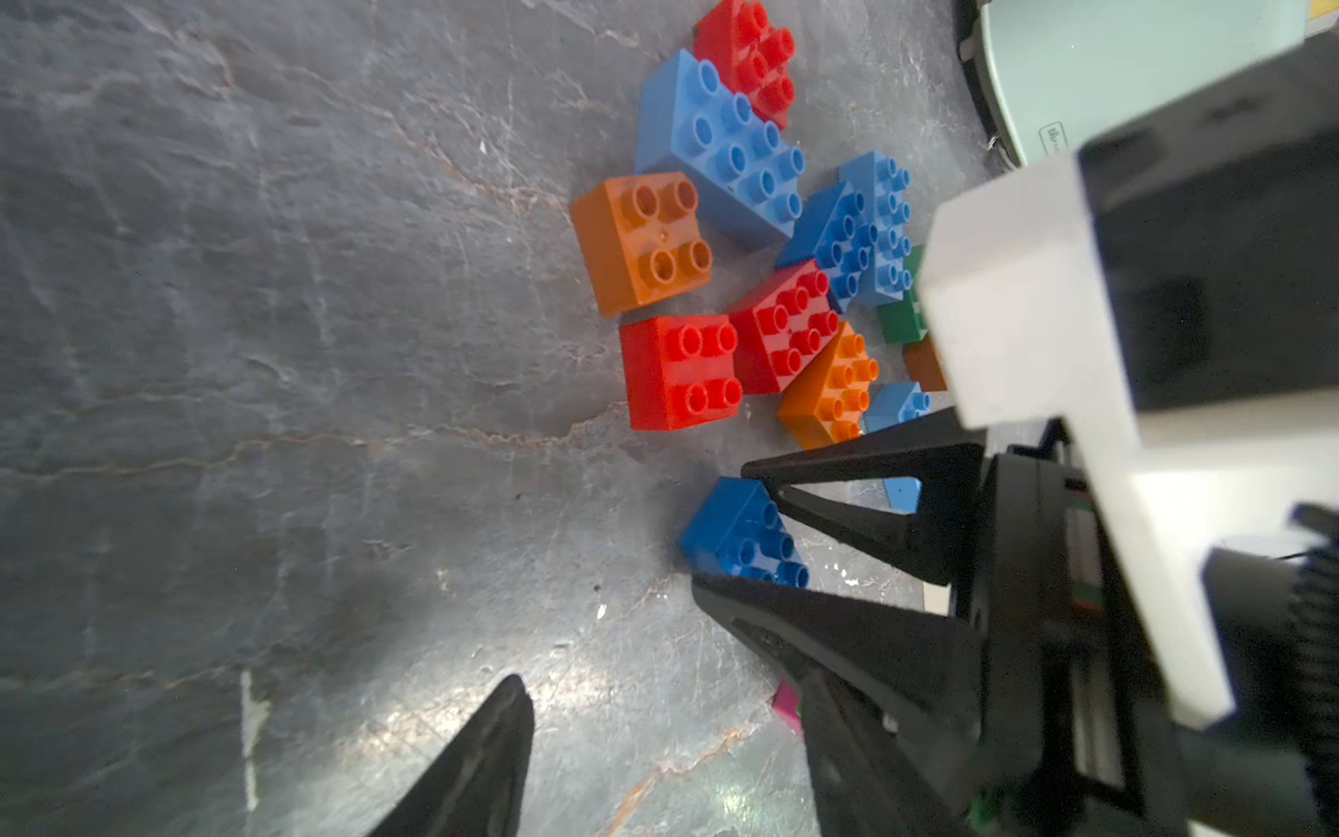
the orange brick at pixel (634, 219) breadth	4 centimetres.
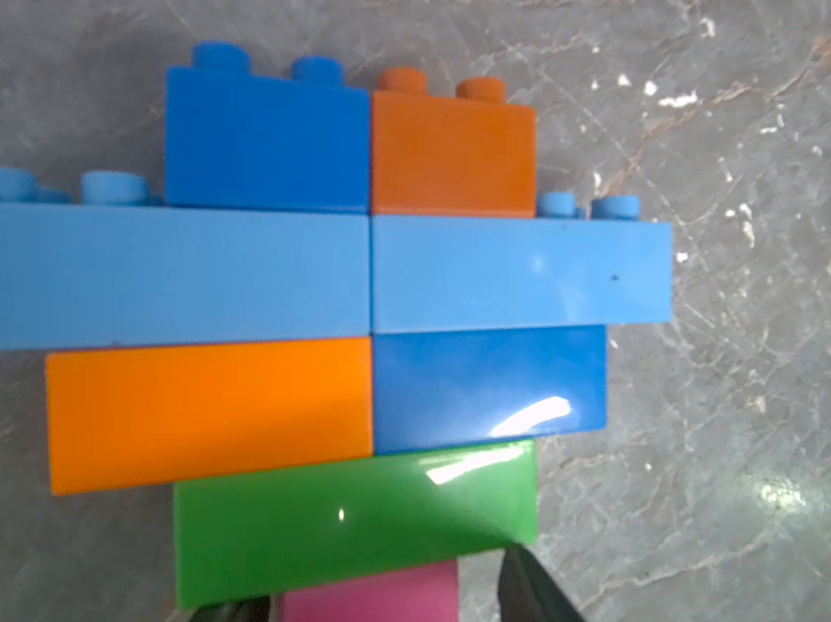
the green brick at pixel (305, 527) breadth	2 centimetres.
